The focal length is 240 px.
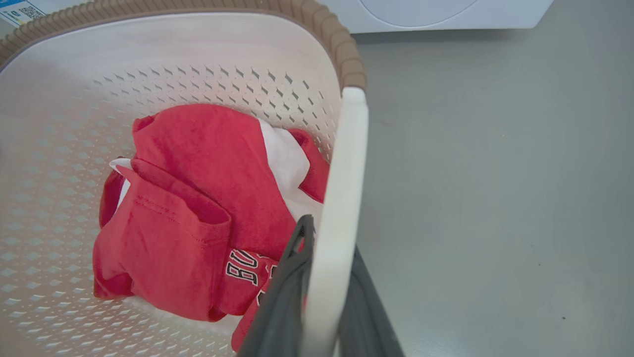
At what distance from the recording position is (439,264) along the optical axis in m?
0.199

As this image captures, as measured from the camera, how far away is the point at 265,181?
0.541 ft

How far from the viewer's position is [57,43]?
149 millimetres

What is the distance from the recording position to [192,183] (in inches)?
6.97

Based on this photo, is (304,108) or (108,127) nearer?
(304,108)

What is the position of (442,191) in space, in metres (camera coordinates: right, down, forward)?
(0.108, 0.012, 0.208)

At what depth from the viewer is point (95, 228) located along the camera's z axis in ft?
0.743

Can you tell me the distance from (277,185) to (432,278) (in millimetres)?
148

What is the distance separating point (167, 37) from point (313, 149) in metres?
0.110

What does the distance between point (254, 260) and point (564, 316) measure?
230 mm

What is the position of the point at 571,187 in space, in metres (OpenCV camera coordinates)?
(0.200, 0.007, 0.183)

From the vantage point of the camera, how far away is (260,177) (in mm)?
166

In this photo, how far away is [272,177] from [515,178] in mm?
194

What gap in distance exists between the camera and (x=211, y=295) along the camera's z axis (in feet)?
0.528

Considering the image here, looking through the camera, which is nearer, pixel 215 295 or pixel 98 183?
pixel 215 295

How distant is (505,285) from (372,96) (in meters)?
0.194

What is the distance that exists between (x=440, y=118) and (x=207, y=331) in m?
0.271

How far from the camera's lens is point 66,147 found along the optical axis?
0.207m

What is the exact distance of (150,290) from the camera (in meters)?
0.171

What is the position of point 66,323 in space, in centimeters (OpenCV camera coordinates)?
(-19.9, 11.5, 18.1)
